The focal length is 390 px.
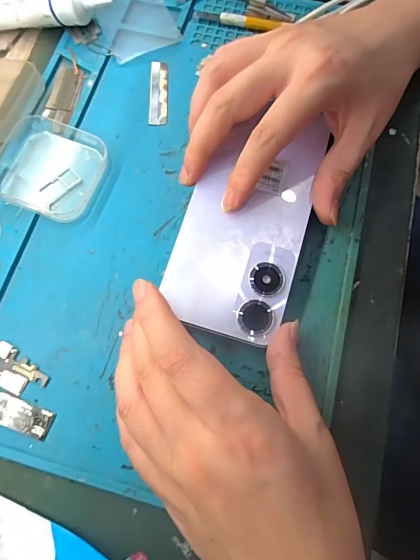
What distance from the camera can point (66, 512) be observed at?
20.0cm

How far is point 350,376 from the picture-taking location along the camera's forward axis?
0.736 ft

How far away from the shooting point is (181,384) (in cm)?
16.6

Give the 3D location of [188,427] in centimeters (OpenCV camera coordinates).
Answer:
(-0.9, 6.4, 16.6)

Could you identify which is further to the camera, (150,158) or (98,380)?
(150,158)

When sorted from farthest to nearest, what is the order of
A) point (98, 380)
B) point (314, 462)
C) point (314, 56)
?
point (98, 380), point (314, 56), point (314, 462)

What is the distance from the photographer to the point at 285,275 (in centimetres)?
22.8

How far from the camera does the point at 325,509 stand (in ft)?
0.521

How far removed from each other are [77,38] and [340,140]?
0.709 feet

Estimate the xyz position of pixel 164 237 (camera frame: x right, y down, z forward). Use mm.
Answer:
(-29, -27, 250)

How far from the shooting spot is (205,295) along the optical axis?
0.739 ft

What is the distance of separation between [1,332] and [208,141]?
16.6 centimetres

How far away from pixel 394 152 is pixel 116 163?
0.635 ft

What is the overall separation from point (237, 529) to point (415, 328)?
1.296ft

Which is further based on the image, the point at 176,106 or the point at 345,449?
the point at 176,106

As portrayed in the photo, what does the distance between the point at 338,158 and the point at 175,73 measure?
0.476 feet

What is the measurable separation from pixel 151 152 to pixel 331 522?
0.777 ft

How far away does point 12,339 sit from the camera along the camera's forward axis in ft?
0.748

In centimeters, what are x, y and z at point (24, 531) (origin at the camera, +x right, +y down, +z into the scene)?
(-9.4, 12.8, 19.7)

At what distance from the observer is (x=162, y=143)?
273mm

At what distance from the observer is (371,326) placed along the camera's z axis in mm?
234

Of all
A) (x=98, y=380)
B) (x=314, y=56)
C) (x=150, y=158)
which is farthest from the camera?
(x=150, y=158)

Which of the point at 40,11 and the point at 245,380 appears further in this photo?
the point at 40,11
